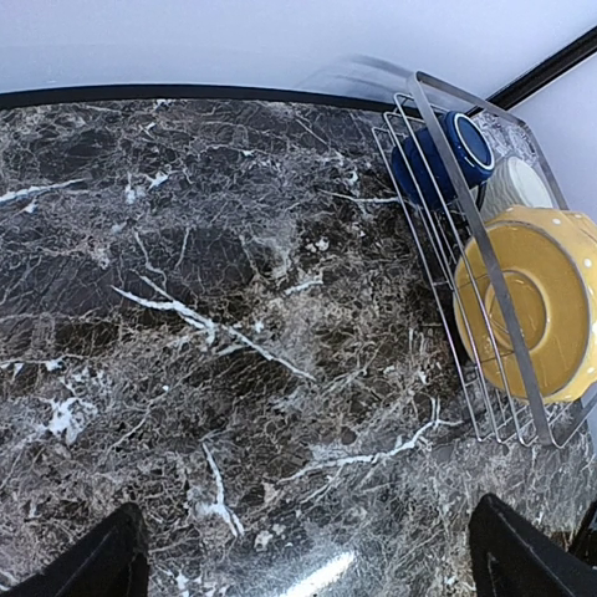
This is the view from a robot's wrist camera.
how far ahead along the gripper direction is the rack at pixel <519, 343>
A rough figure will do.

9 inches

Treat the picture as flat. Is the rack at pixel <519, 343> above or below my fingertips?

Above

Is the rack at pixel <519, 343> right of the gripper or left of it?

Right

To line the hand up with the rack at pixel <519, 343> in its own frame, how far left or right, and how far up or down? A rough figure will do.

Right: 7 inches / down: 3 inches

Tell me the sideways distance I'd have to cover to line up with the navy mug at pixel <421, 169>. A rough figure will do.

Right: 5 inches

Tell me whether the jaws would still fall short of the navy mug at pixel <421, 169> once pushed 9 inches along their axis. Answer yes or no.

Yes

